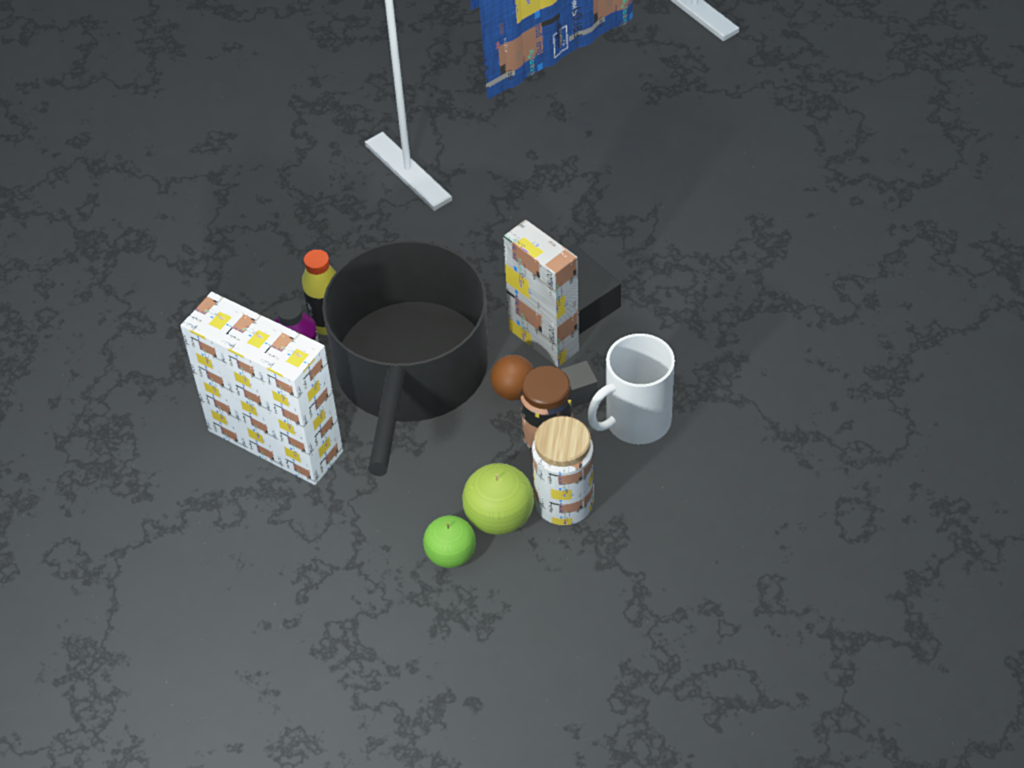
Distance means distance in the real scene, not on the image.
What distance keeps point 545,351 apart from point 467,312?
0.12m

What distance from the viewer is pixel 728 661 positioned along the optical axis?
2178 mm

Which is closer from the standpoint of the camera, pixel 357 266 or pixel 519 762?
pixel 519 762

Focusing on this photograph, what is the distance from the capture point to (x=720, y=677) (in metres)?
2.17

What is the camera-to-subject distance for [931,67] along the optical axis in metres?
2.75

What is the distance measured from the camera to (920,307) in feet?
8.15

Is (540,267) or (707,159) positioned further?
(707,159)

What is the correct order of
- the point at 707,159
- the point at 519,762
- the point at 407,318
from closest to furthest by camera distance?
the point at 519,762
the point at 407,318
the point at 707,159

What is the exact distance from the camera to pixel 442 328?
8.155 ft

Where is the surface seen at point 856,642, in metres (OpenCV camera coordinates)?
(0.387, 0.290, 2.187)

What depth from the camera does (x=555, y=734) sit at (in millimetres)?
2130

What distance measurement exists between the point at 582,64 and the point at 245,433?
2.609 feet

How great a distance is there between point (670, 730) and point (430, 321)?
0.65 metres

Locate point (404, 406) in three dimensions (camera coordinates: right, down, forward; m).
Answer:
(-0.131, 0.027, 2.375)

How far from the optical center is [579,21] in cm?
267.0

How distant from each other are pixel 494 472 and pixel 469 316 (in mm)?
298

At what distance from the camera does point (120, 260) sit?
2.58m
